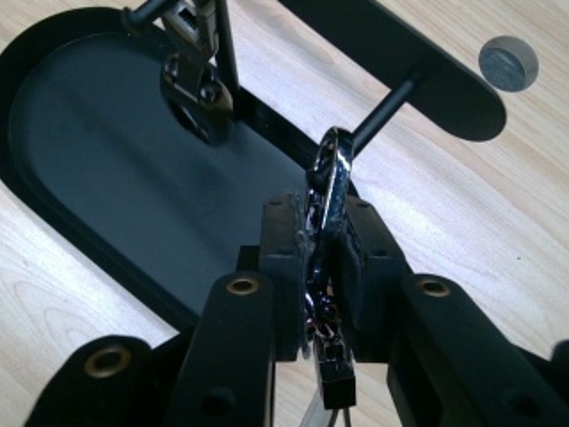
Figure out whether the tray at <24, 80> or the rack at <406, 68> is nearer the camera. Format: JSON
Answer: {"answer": "rack"}
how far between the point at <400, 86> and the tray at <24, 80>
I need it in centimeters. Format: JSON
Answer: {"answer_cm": 30.6}
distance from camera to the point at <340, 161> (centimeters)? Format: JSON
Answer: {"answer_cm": 8.7}
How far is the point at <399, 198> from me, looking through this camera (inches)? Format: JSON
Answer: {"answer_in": 11.6}
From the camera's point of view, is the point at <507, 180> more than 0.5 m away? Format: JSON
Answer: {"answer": false}
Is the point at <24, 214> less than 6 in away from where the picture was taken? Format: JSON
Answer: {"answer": false}
